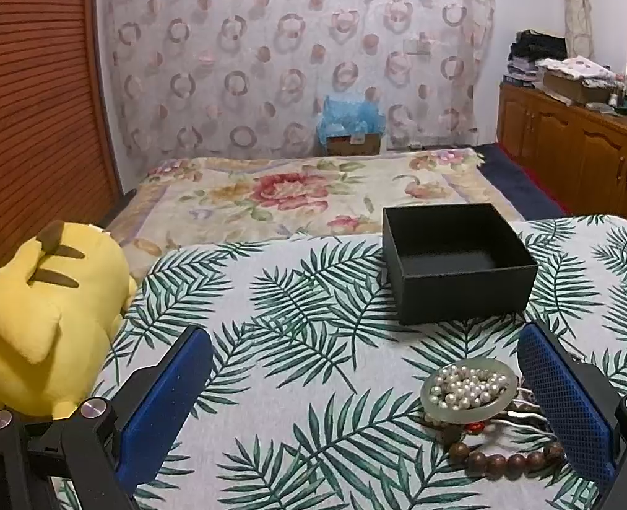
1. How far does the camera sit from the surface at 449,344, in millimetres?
309 millimetres
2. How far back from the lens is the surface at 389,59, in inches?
76.9 inches
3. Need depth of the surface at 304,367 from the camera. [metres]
0.307 metres
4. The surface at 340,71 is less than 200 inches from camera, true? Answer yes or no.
Yes
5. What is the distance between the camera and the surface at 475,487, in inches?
7.8 inches
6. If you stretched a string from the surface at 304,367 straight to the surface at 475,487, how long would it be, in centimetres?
16.4 centimetres
